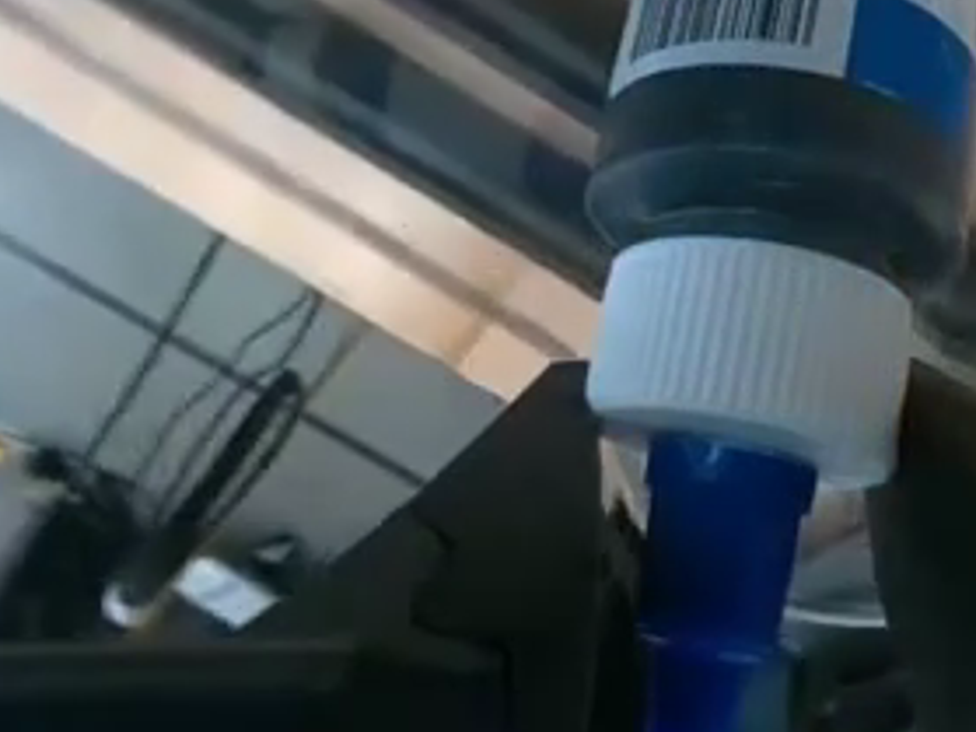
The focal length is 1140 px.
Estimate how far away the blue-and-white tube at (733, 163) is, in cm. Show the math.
Actual size ~ 3.1 cm
Endpoints: (603, 146), (966, 196)
Apparent size = sqrt((966 - 603)**2 + (196 - 146)**2) = 366 px
Distance = focal length * actual size / apparent size = 1140 * 3.1 / 366 = 9.7 cm
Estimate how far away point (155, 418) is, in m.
2.52
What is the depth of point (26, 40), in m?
0.34
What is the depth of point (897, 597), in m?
0.09
